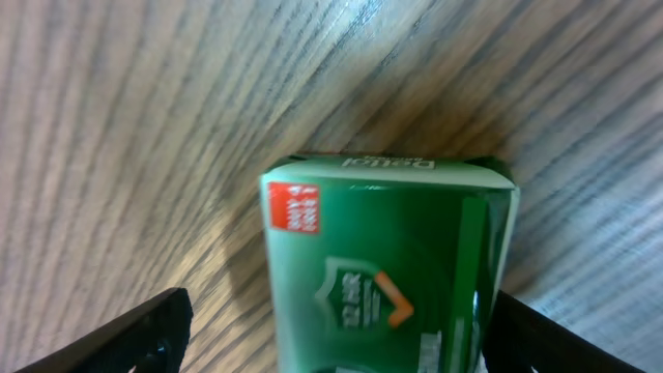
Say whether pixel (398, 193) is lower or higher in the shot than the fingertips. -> Higher
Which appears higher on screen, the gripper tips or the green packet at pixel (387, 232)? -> The green packet at pixel (387, 232)
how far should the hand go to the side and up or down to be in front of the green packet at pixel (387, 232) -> Right 12 mm, up 34 mm
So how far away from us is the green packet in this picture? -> Approximately 68 mm
